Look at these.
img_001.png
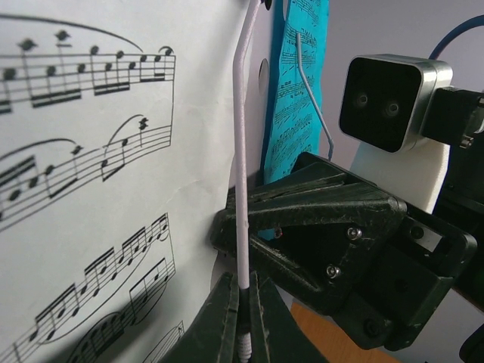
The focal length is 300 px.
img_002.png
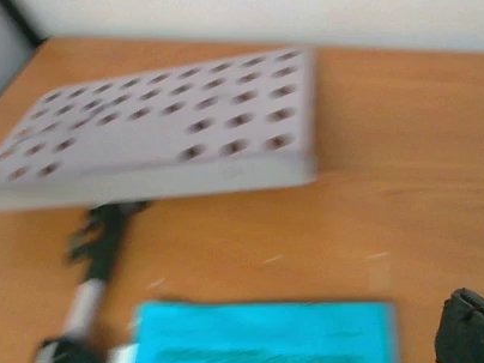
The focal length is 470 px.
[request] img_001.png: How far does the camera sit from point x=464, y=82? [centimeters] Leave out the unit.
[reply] 64.7
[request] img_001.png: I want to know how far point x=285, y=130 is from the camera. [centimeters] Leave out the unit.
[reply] 23.9
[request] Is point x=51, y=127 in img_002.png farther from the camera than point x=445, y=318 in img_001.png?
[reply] no
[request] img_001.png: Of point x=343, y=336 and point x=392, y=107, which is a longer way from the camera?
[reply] point x=343, y=336
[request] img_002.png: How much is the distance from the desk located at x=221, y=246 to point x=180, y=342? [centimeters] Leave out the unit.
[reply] 9.5
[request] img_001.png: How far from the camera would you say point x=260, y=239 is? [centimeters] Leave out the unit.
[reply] 13.3
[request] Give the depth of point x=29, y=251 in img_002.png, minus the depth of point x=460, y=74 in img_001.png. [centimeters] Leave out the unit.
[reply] -13.3
